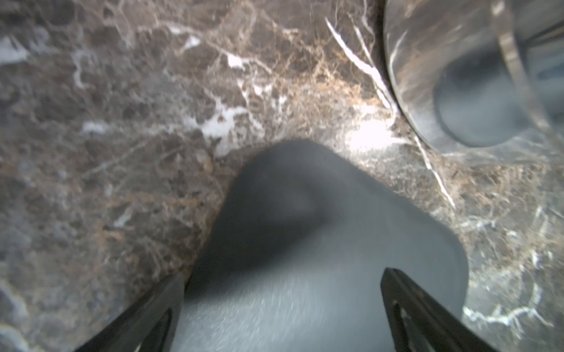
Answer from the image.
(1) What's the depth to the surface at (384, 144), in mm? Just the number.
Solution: 141
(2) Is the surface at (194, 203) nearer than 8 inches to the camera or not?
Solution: yes
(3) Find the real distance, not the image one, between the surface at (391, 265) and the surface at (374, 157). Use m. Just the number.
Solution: 0.070
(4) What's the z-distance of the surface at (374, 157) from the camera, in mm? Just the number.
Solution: 138
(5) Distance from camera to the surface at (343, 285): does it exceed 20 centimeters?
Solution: no
